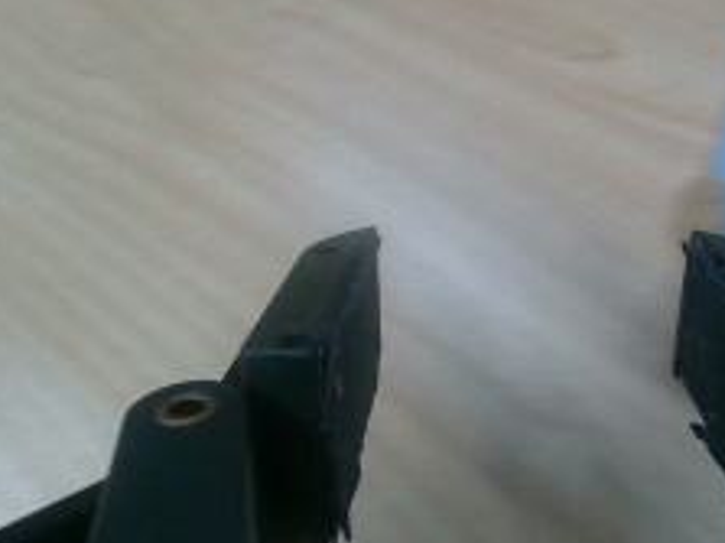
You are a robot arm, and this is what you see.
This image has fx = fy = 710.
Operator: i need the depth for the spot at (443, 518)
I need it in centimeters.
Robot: 13.4 cm.
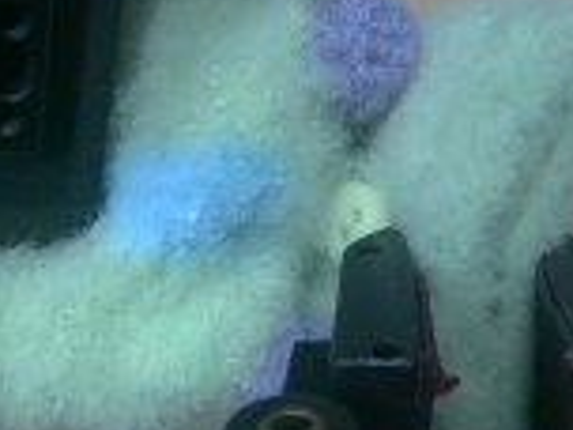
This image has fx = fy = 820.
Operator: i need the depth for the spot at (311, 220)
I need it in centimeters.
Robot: 10.1 cm.
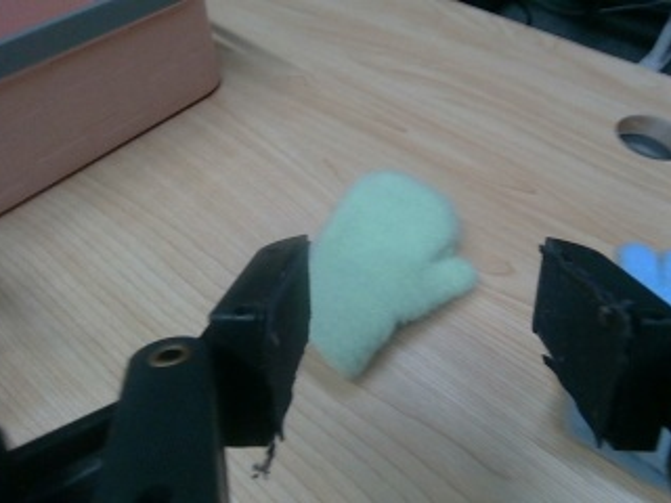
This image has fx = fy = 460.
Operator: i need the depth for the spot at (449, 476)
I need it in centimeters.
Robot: 18.4 cm.
